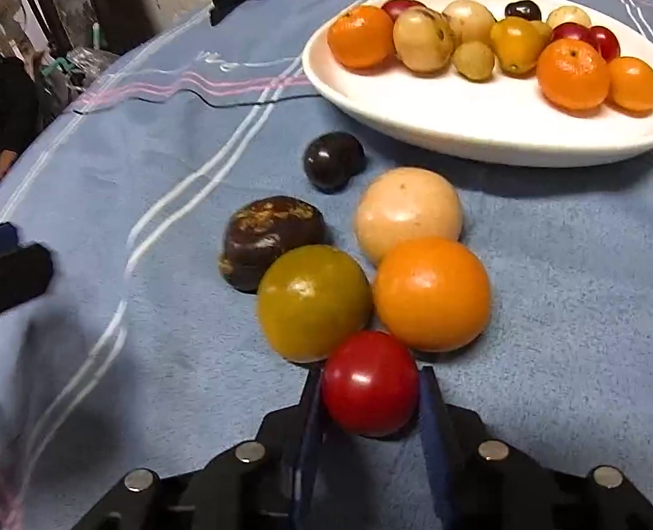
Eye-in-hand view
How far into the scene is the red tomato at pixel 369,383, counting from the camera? 104 millimetres
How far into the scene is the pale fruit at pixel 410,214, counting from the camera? 137 millimetres
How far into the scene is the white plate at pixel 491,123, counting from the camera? 188 millimetres
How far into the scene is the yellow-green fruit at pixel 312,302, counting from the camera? 121 millimetres
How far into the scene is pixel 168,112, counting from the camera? 284 millimetres
